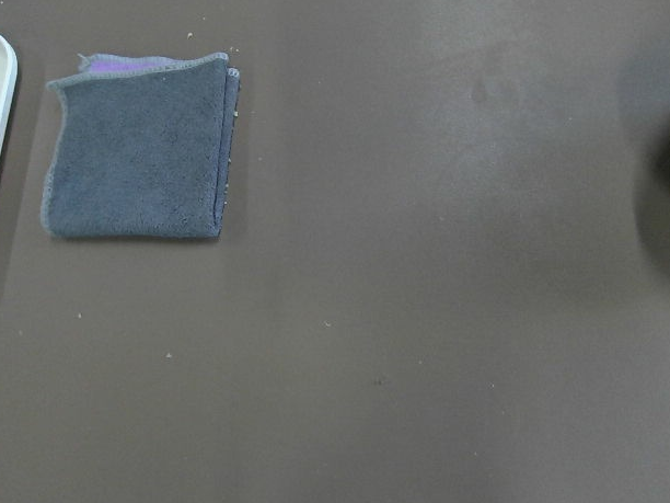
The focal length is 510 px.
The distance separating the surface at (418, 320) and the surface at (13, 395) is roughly 267 mm.
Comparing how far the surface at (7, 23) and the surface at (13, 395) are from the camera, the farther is the surface at (7, 23).
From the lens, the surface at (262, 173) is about 330 mm away.
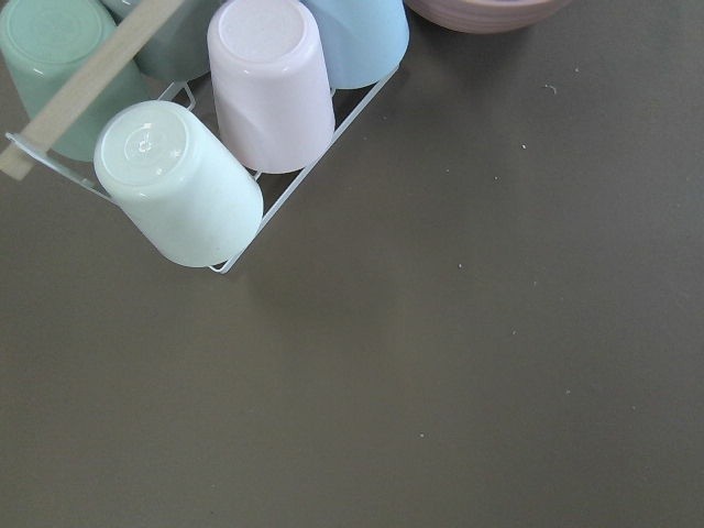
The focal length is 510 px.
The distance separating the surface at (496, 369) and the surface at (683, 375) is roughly 144 mm.
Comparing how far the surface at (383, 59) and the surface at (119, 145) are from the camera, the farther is the surface at (383, 59).
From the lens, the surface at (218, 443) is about 390 mm away.
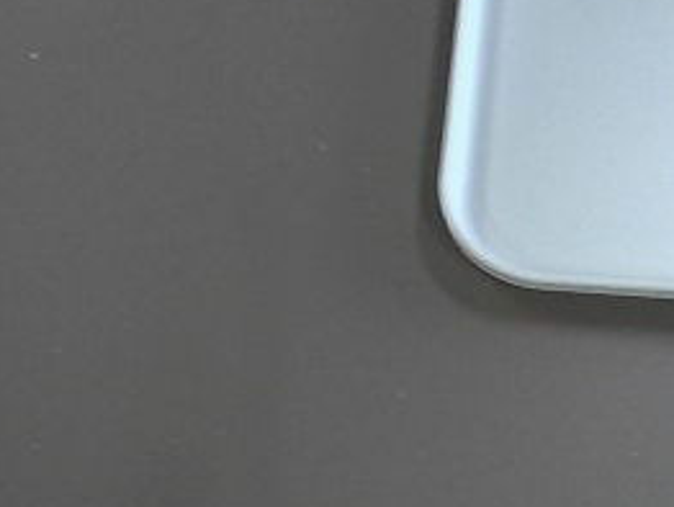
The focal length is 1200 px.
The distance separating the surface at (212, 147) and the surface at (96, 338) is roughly 77 mm.
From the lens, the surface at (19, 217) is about 397 mm away.
